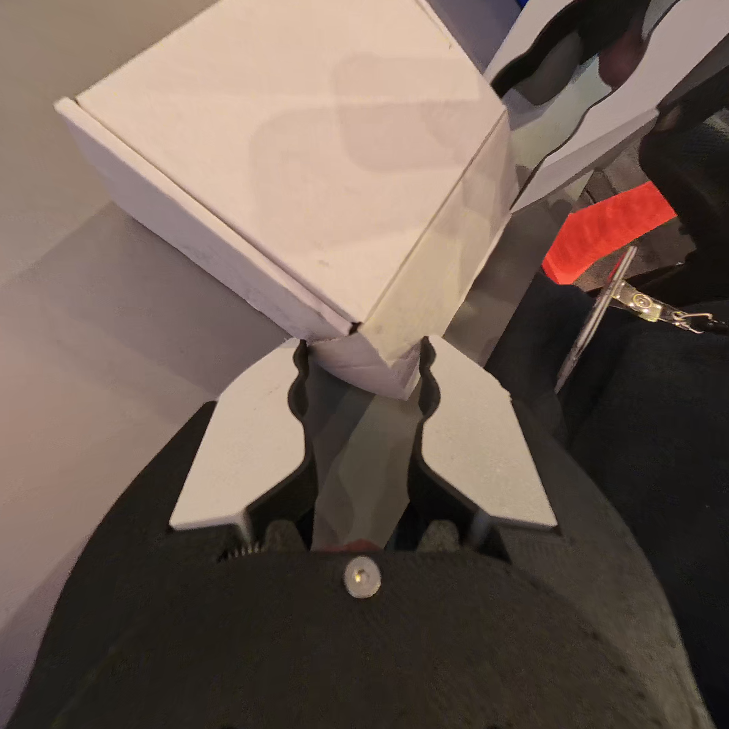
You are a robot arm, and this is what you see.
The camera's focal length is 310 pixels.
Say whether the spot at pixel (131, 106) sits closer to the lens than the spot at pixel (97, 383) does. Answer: Yes
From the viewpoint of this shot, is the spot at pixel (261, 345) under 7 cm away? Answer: No
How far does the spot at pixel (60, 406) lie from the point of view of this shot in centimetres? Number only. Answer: 12.2
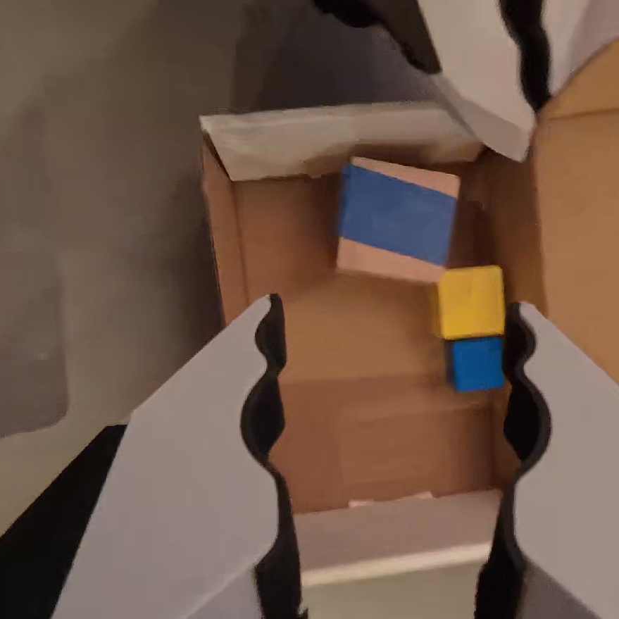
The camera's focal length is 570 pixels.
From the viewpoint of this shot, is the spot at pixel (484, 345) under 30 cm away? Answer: Yes
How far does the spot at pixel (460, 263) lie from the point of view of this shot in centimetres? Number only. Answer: 23.7
